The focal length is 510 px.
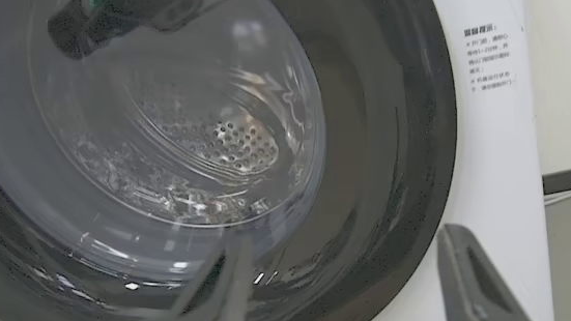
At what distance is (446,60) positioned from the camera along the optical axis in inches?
13.70

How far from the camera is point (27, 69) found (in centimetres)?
46.2

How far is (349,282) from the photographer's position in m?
0.45

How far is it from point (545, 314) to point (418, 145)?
213 millimetres

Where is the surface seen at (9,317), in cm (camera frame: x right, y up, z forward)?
(-26.0, -14.9, 49.9)

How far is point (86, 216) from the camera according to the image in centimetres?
50.4

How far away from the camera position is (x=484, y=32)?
35.7 cm

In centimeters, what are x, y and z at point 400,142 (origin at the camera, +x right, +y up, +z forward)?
(8.8, 1.4, 38.3)

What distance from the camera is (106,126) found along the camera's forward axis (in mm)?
485

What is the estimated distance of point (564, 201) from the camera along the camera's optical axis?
0.96 metres

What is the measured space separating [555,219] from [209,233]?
2.381 feet

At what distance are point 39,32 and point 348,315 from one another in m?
0.36

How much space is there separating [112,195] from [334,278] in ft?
0.73

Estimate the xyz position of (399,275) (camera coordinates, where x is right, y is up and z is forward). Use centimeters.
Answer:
(9.9, -10.0, 43.0)

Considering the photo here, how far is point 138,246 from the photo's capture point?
0.50 metres

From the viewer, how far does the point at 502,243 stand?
41.9cm
